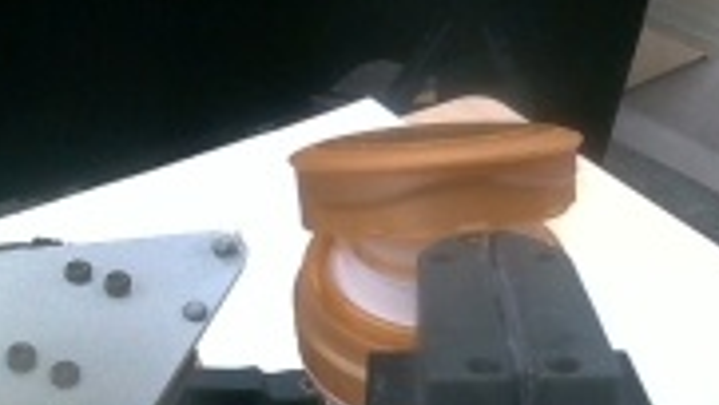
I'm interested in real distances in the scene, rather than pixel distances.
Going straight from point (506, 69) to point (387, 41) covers 10 in.
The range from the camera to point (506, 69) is 57 in.
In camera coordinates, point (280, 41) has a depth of 47 in.
